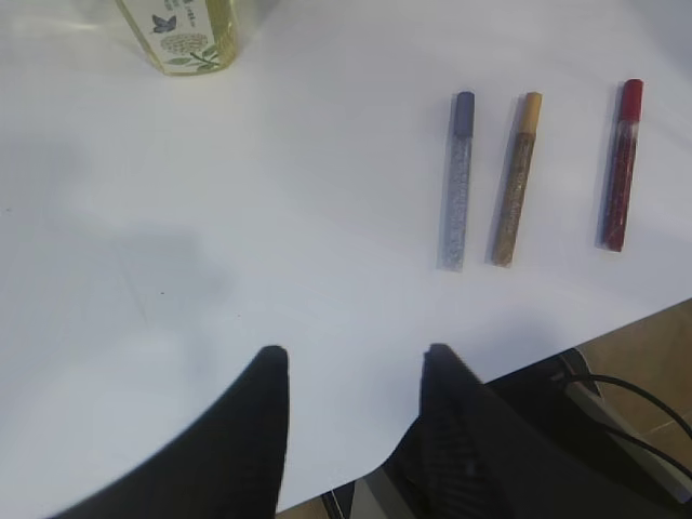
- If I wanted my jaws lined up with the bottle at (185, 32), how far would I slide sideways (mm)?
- 101 mm to the left
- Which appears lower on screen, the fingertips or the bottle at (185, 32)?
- the fingertips
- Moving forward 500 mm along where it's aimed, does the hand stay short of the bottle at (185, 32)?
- no
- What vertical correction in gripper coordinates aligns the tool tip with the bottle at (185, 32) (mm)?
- 74 mm up
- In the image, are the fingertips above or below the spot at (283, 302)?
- below
